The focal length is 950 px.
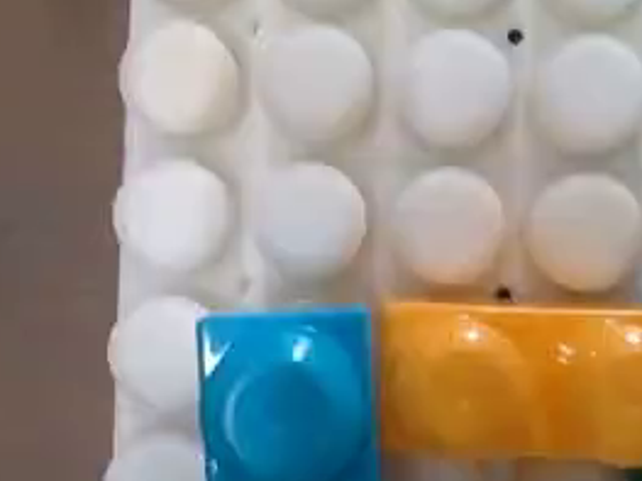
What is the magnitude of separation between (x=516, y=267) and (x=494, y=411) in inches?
2.00

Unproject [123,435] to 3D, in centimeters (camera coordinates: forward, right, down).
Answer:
(23.0, -4.8, 4.8)

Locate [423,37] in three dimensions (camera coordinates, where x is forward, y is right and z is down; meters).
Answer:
(0.218, 0.024, -0.046)

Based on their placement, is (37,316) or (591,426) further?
(37,316)

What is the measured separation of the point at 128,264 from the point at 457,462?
9.1cm

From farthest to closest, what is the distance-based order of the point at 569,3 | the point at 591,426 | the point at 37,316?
the point at 37,316, the point at 569,3, the point at 591,426

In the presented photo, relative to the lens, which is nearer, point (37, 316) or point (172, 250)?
point (172, 250)

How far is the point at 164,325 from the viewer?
21.7cm

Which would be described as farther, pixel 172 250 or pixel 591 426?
pixel 172 250

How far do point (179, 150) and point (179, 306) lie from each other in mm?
36

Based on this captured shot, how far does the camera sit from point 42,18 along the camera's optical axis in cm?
25.9

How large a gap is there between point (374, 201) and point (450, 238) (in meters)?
0.020

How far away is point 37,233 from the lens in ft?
0.847

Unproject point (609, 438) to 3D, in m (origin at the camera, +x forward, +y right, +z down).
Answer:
(0.175, 0.054, 0.037)

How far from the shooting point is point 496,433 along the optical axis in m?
0.178

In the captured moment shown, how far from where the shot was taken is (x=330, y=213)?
21.5 centimetres

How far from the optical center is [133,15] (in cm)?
23.0

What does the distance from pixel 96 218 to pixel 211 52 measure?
0.214 ft

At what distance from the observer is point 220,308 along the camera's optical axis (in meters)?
0.223

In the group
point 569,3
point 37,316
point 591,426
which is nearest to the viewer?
point 591,426

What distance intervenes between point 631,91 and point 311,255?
81 millimetres

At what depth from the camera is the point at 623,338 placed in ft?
0.581

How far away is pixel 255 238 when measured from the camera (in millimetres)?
220
